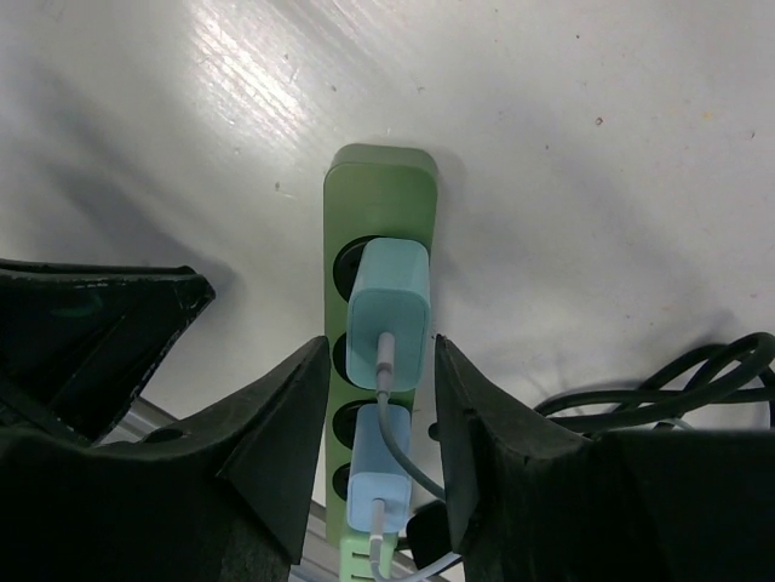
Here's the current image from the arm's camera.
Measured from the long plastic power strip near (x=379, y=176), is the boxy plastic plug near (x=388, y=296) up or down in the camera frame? down
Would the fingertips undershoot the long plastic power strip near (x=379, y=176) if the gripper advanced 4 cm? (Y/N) Y
